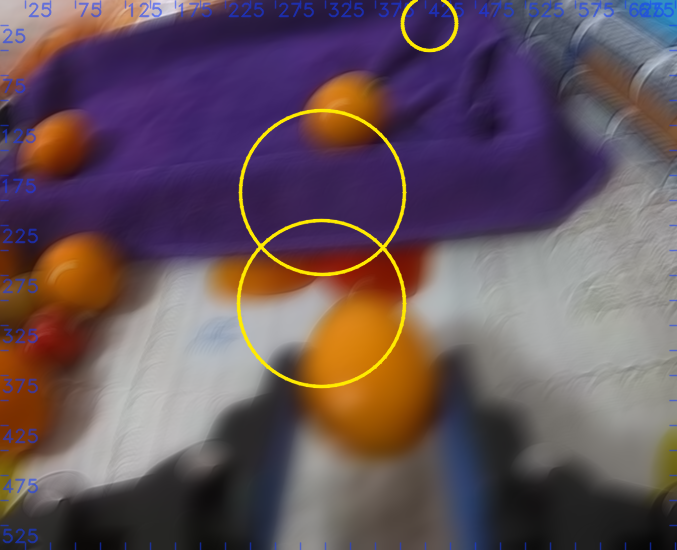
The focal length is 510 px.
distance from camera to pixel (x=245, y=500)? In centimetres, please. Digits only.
7.1
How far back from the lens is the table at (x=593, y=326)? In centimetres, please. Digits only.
14.7
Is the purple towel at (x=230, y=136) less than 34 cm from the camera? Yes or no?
Yes
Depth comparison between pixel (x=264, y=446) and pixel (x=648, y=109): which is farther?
pixel (x=648, y=109)
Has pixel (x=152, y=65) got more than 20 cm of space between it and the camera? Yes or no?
Yes
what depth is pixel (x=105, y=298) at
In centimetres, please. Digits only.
18.2
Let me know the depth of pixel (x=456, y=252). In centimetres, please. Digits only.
17.9
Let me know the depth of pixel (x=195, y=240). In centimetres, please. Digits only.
19.2
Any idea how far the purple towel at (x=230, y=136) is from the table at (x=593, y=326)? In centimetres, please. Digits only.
19.4
